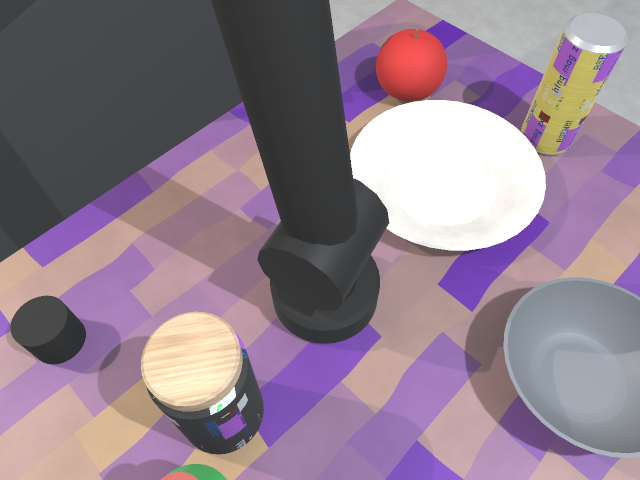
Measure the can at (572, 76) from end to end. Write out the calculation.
Real size: about 13.3 cm
Endpoints: (534, 147), (605, 16)
Size in pixels = sqrt((605 - 534)^2 + (147 - 16)^2) = 149 px
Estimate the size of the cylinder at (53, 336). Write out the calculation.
Real size: about 5.7 cm
Endpoints: (22, 305), (73, 356)
Size in pixels = sqrt((73 - 22)^2 + (356 - 305)^2) = 72 px
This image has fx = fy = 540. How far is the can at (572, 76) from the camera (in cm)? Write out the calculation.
Distance from the camera = focal length * real size / size in pixels = 540 * 13.3 / 149 = 48.2 cm
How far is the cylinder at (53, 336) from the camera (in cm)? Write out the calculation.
Distance from the camera = focal length * real size / size in pixels = 540 * 5.7 / 72 = 42.8 cm
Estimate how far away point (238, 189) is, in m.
0.54
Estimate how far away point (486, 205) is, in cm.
52.5
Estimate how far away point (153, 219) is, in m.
0.53
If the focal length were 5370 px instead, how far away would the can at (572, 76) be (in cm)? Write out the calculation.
Distance from the camera = focal length * real size / size in pixels = 5370 * 13.3 / 149 = 479.3 cm
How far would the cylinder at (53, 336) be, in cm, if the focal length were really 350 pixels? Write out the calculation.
Distance from the camera = focal length * real size / size in pixels = 350 * 5.7 / 72 = 27.7 cm
